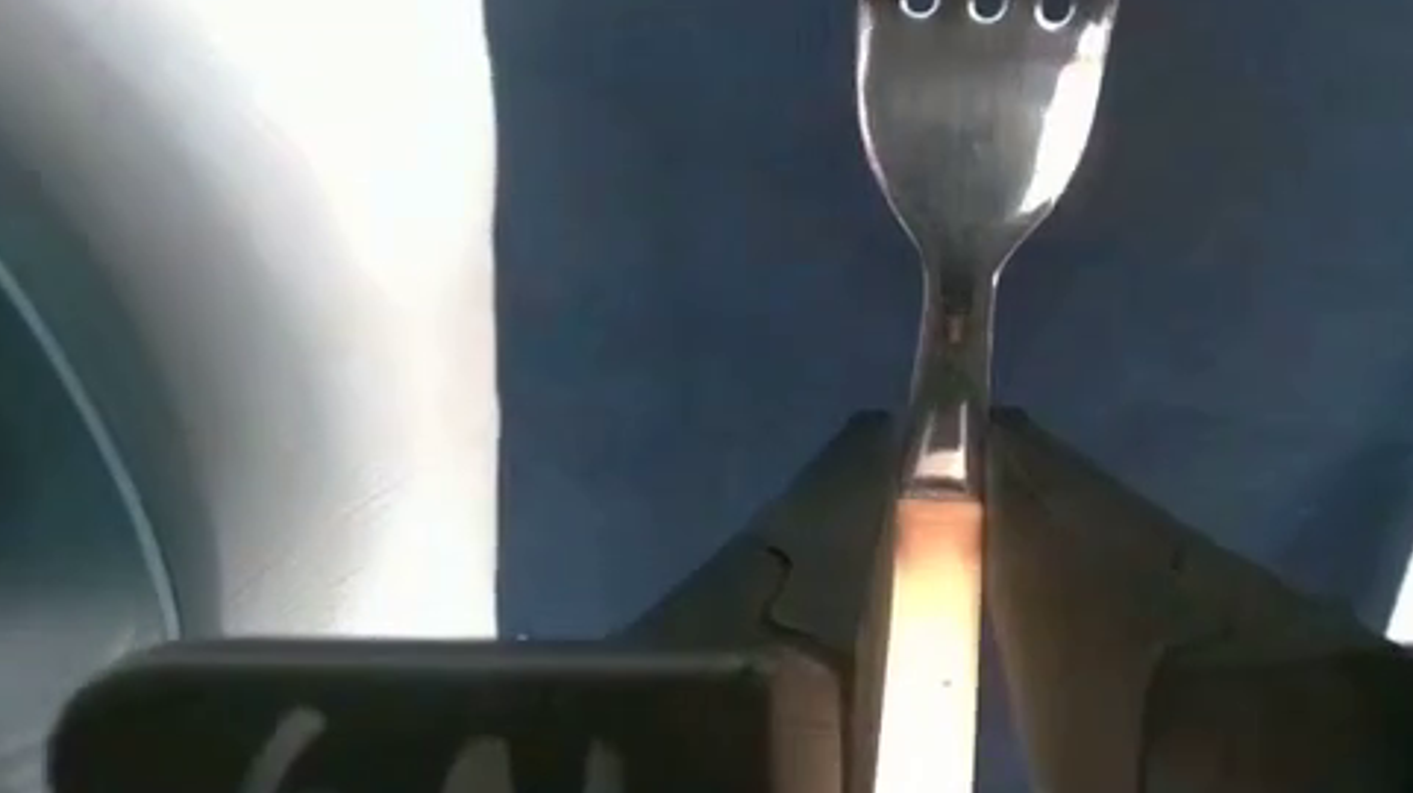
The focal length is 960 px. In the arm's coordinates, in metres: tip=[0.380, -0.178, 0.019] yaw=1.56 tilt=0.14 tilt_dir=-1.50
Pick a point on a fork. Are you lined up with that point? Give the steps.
Fork: at (979, 80)
Spot straight below the gripper: (932, 441)
Error right in the image ≈ 0.003 m
Error up in the image ≈ 0.040 m
Image right, in the arm's axes = (cos(yaw), sin(yaw)) = (cos(1.56), sin(1.56)) = (0.011, 1.000)
Image up, in the arm's axes = (-sin(yaw), cos(yaw)) = (-1.000, 0.011)
Move = error right × image right + error up × image up = 0.003 × (0.011, 1.000) + 0.040 × (-1.000, 0.011) = (-0.040, 0.003) m
Target = tip + move = (0.380, -0.178) + (-0.040, 0.003) = (0.340, -0.175) m
Distance to move = √((-0.040)² + 0.003²) = 0.040 m
Lined up (within 0.02 m)? 0.040 ≥ 0.02, so no
